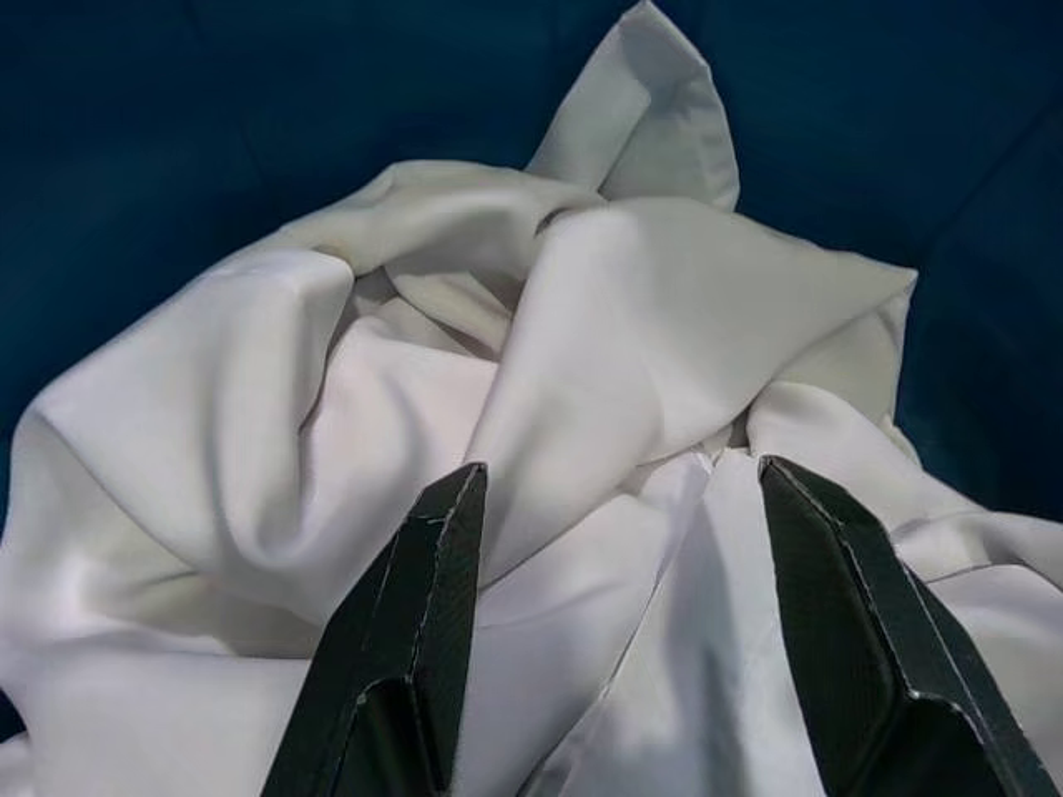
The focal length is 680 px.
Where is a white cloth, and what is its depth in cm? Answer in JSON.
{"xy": [548, 382], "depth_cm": 14.2}
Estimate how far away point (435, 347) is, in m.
0.172
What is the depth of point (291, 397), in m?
0.133
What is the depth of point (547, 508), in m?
0.133
